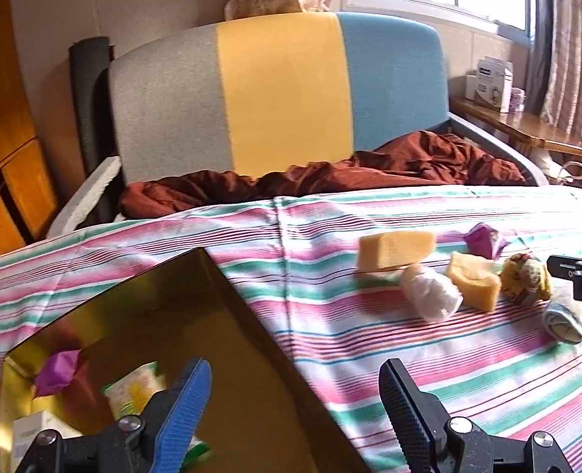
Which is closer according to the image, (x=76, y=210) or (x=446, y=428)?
(x=446, y=428)

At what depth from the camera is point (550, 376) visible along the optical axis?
192 millimetres

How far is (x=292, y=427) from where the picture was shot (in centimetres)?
19.6

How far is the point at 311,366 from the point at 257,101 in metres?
0.81

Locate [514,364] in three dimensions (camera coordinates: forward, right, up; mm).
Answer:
(211, 211, -111)

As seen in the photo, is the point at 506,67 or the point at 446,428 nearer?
the point at 446,428

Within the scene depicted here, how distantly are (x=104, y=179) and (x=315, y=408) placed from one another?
33.96 inches

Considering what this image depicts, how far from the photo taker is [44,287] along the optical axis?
1.178 feet

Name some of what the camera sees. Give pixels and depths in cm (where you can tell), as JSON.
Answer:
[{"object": "purple packet", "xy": [56, 373], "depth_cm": 20.7}, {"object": "green-yellow packet", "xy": [131, 388], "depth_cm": 20.7}, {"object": "wooden side table", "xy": [525, 126], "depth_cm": 86.0}, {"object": "rumpled maroon blanket", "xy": [345, 171], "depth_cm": 48.2}, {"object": "striped bedsheet", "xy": [445, 381], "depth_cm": 21.1}, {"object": "gold tin box", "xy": [246, 331]}]

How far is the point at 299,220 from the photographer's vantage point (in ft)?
1.38

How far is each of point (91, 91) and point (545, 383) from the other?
4.283 ft

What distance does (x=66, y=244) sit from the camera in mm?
440

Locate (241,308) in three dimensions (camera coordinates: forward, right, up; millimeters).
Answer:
(261, -44, -63)

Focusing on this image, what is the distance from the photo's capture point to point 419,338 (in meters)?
0.25

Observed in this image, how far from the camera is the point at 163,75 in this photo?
2.615 ft

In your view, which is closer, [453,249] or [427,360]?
[427,360]

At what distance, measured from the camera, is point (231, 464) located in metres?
0.17

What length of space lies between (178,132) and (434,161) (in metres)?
0.72
